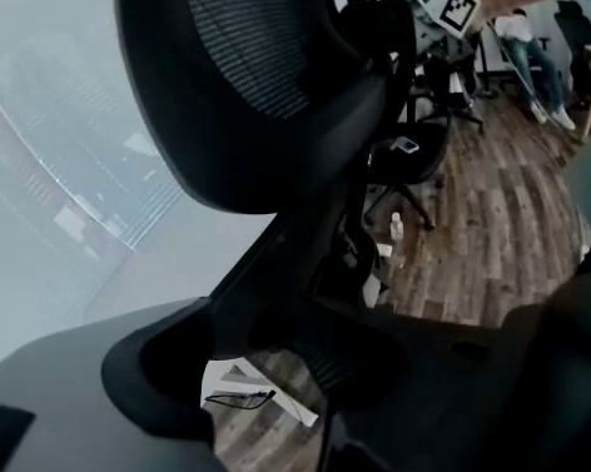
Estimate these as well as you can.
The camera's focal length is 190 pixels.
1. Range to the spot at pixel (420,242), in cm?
About 111.6 centimeters.
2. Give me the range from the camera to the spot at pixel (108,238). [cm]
About 46.5 centimeters.
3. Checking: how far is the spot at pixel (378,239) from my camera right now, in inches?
About 49.2 inches.
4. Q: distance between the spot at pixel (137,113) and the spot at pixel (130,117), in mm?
About 29 millimeters.
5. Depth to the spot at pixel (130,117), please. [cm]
About 43.3 centimeters.
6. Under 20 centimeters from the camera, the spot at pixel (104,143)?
No.
